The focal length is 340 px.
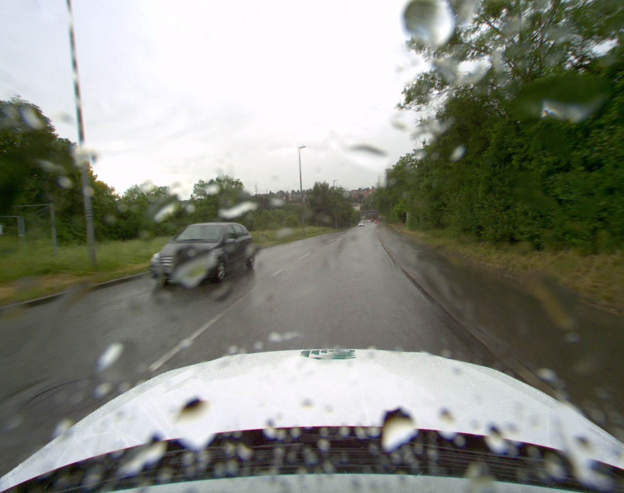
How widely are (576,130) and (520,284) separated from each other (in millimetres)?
3499

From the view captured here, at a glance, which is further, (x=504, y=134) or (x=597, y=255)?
(x=504, y=134)

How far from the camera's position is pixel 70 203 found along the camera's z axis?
2344 cm

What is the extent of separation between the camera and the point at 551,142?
307 inches

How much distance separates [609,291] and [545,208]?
2947 mm

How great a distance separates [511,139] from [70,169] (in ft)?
103

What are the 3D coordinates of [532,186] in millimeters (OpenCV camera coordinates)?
(5577, -1496, 8224)

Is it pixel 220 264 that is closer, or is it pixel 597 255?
pixel 597 255

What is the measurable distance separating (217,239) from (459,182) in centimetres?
1051

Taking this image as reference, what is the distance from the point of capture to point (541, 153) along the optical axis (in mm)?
7896

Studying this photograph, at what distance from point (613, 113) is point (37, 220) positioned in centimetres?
2584

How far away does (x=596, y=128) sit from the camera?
6.26 metres

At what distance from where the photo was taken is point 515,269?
8146 mm

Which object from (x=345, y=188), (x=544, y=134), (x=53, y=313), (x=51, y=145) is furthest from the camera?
(x=345, y=188)

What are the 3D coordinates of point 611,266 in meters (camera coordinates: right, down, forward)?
(5.29, 0.34, 5.79)

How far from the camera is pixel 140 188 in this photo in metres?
68.1

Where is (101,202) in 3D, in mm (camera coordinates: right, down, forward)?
(-17016, -3618, 27605)

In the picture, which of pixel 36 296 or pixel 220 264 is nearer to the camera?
pixel 36 296

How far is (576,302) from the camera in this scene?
5.66 metres

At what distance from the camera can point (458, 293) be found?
636 cm

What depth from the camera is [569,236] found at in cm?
705

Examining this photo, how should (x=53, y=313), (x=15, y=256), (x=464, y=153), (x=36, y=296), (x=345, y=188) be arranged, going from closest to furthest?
(x=53, y=313) → (x=36, y=296) → (x=15, y=256) → (x=464, y=153) → (x=345, y=188)

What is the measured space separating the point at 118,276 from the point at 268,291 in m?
4.36
